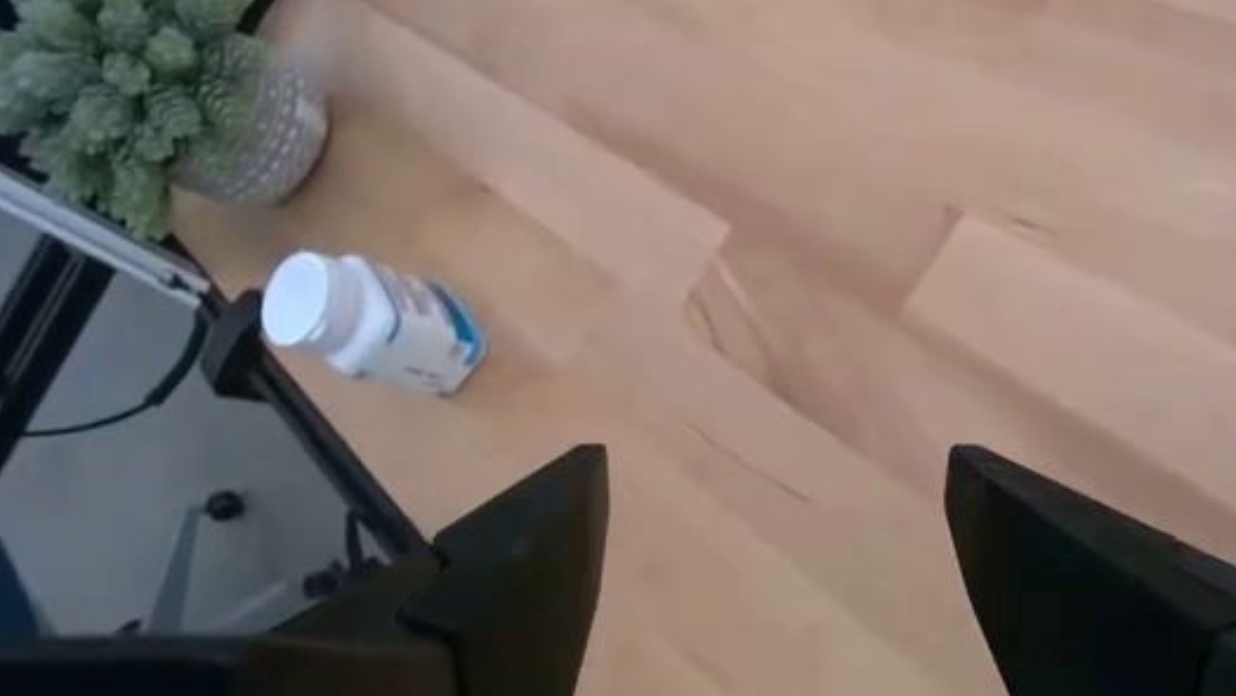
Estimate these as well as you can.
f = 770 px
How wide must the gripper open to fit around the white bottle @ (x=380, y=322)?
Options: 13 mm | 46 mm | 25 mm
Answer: 46 mm
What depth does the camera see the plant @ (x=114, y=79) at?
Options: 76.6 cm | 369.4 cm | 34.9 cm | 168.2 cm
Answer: 34.9 cm
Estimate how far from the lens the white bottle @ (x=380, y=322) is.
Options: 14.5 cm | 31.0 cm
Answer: 31.0 cm
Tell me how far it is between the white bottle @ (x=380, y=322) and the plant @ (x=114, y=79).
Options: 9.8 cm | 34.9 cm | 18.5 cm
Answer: 18.5 cm
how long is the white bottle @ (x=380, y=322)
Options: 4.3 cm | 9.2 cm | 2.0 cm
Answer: 9.2 cm
